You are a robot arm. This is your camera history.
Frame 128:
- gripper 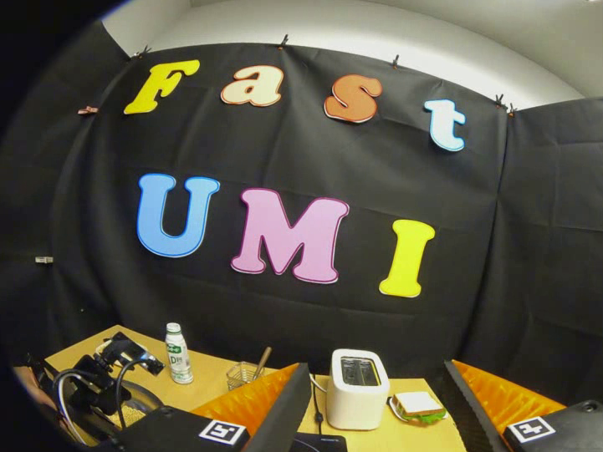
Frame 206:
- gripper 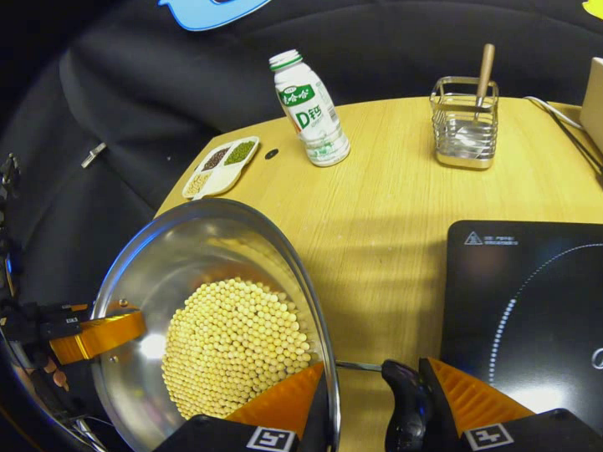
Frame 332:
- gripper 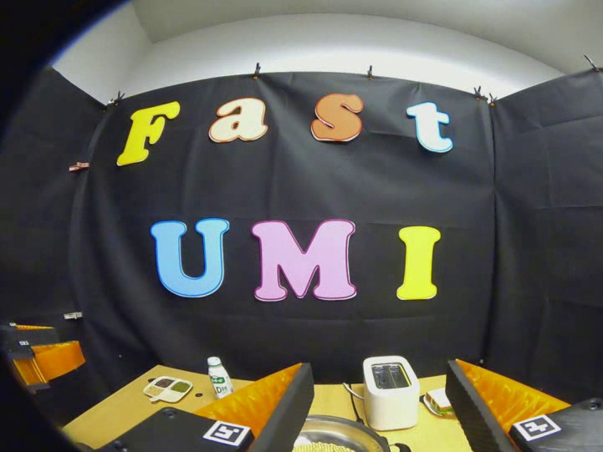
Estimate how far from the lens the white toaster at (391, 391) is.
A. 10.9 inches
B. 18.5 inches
B.

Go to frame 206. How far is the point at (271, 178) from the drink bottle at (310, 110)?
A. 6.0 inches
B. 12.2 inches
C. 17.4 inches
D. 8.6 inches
A.

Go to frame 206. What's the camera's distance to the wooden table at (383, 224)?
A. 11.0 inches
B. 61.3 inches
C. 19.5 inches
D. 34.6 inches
A.

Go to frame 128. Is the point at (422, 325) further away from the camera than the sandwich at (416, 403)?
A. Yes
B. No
A.

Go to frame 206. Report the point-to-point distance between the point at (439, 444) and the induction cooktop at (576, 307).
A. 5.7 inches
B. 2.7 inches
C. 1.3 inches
A.

